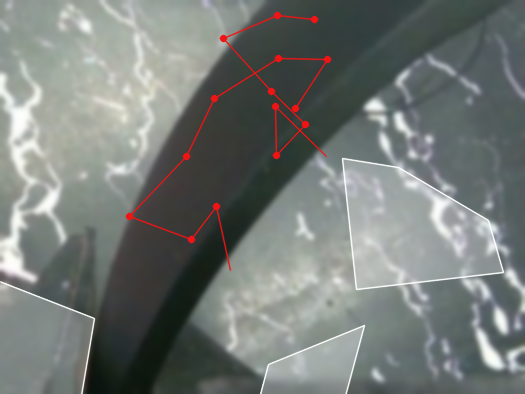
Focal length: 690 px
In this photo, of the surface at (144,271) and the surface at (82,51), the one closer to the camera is the surface at (144,271).
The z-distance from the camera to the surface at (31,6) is 355 mm.
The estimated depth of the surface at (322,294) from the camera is 399 mm.
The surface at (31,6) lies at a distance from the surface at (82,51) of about 37 mm.
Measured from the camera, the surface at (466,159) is 432 mm away.
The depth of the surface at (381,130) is 416 mm.
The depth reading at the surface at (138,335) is 73 mm.
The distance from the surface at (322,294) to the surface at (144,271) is 329 mm.
